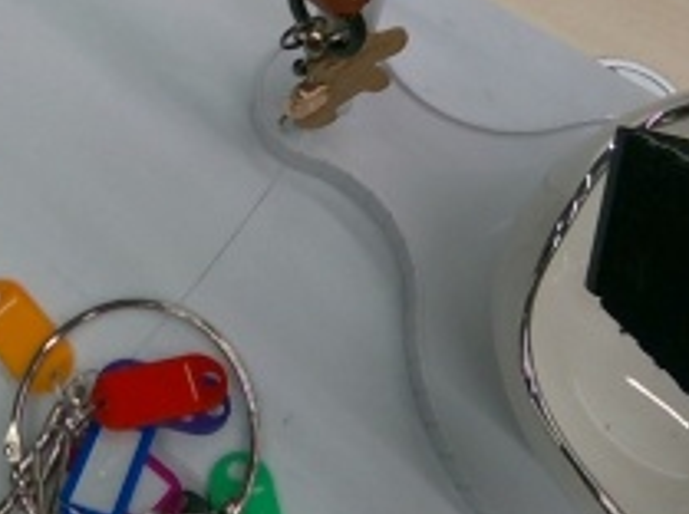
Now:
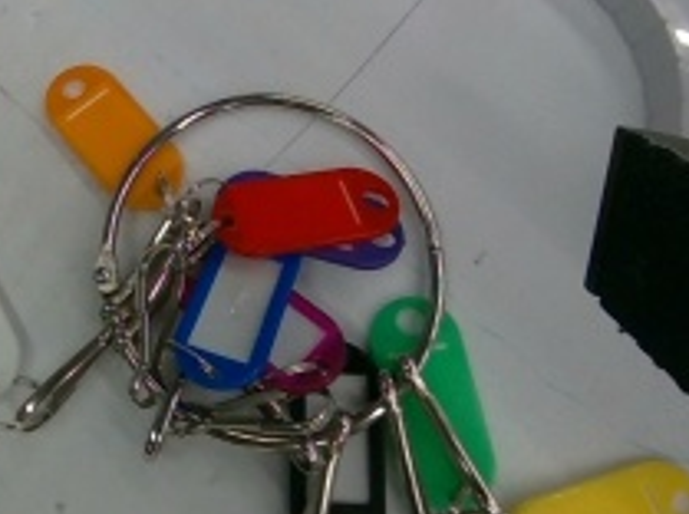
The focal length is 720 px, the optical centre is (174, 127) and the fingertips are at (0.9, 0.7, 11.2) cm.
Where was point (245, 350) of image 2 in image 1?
[110, 504]
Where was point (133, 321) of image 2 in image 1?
[32, 484]
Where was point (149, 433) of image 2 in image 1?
out of view
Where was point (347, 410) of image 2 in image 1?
out of view
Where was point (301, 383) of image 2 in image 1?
out of view
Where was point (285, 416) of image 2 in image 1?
out of view
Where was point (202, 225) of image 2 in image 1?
[85, 406]
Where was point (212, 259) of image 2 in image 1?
[91, 433]
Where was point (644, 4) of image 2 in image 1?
[393, 226]
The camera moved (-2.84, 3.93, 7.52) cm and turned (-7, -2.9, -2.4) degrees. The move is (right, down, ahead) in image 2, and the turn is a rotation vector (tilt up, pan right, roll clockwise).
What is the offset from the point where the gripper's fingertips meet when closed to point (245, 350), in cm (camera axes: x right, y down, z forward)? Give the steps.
Match in image 1: (110, 504)
Lens distortion: small
Corrected for the turn = (110, 504) rotated by (7, 2.9, 2.4) degrees = (136, 395)
Parallax in x = 136 - 245 = -109 px
Pixels from centre = 136 - 174 = -38 px
Depth = (focal length · move right - pixels from centre · move ahead) / parallax = (720 · (-2.84) - (-38) · 7.52) / (-109) = (-2044.8 - (-285.76)) / (-109) = -1759.04 / (-109) = 16.1 cm
Right of the camera = (x - centre x) · depth / focal length = (245 - 174) · 16.1 / 720 = 1.6 cm
Down from the camera = (y - centre y) · depth / focal length = (350 - 127) · 16.1 / 720 = 5.0 cm
Offset = (right, down, depth) - fingertips = (1.6, 5.0, 16.1) - (0.9, 0.7, 11.2) = (0.7, 4.3, 4.9) cm
Would closing now pinch that exact spot? no
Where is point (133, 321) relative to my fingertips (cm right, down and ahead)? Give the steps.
Match in image 1: (32, 484)
Lens distortion: small
Corrected for the turn = (32, 484) rotated by (7, 2.9, 2.4) degrees = (63, 373)
Parallax in x = 63 - 133 = -70 px
Pixels from centre = 63 - 174 = -111 px
Depth = (focal length · move right - pixels from centre · move ahead) / parallax = (720 · (-2.84) - (-111) · 7.52) / (-70) = (-2044.8 - (-834.72)) / (-70) = -1210.08 / (-70) = 17.3 cm
Right of the camera = (x - centre x) · depth / focal length = (133 - 174) · 17.3 / 720 = -1.0 cm
Down from the camera = (y - centre y) · depth / focal length = (321 - 127) · 17.3 / 720 = 4.7 cm
Offset = (right, down, depth) - fingertips = (-1.0, 4.7, 17.3) - (0.9, 0.7, 11.2) = (-1.9, 4.0, 6.1) cm
Would closing now pinch that exact spot? no
